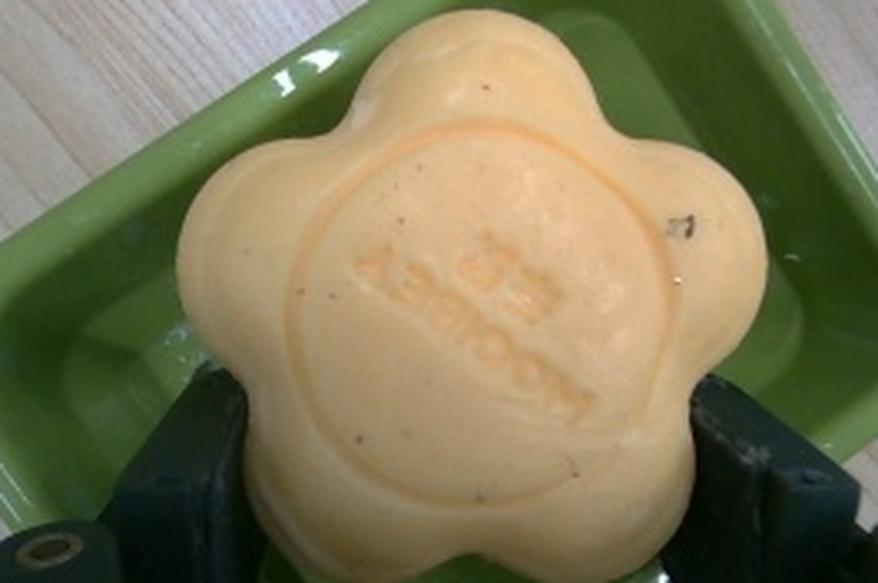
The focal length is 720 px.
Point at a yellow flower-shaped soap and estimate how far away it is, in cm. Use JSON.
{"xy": [475, 266], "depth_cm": 6.1}
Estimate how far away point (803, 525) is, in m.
0.066
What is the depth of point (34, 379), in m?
0.102
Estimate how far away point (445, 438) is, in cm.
6.3
